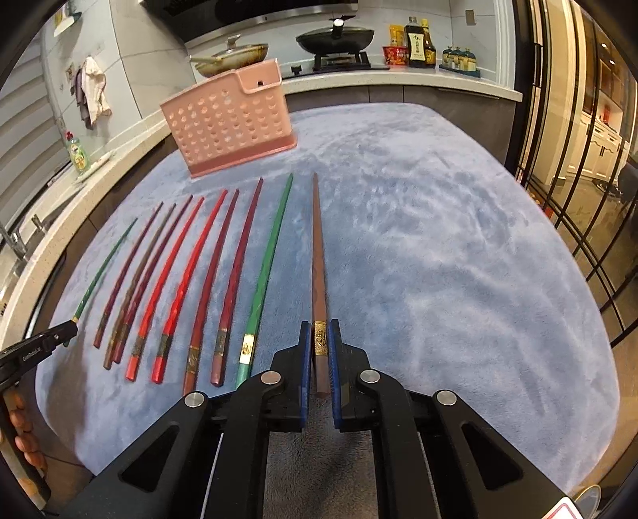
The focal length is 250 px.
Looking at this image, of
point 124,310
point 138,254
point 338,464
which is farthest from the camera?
point 138,254

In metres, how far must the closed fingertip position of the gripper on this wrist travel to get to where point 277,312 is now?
0.046

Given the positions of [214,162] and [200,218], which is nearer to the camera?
[200,218]

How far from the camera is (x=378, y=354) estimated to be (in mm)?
132

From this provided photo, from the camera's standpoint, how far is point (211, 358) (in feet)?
0.486

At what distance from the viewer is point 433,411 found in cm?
6.3

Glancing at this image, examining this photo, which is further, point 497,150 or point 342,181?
point 497,150

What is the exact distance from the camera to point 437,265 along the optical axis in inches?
6.41

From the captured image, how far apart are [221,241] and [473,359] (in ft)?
0.737

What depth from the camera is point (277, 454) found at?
0.103m

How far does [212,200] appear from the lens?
0.925 ft

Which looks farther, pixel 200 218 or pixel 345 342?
pixel 200 218

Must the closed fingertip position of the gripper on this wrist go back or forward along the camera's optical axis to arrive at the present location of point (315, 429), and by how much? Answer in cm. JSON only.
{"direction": "back", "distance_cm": 1.9}

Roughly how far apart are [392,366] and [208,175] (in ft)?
1.203

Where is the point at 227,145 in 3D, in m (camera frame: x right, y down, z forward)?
(-0.139, -0.183, 0.319)

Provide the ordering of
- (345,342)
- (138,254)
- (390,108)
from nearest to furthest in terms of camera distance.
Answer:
(345,342)
(138,254)
(390,108)

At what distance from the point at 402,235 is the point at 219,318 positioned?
0.153 m

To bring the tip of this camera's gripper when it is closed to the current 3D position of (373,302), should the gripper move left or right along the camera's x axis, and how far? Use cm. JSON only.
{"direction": "right", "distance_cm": 3.3}

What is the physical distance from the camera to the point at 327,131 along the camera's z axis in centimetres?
36.9

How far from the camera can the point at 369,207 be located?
8.53 inches

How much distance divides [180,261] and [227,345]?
0.117m

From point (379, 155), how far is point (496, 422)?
0.297m

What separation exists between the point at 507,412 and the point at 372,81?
84.6cm

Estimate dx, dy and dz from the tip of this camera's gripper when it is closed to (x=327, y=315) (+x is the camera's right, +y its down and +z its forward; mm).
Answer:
(3, -7, 24)

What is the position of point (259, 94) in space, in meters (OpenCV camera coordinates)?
(-0.084, -0.238, 0.271)

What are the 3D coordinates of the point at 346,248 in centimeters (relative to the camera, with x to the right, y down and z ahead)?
(1.9, -1.5, 18.8)

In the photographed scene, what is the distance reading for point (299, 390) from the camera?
0.248 ft
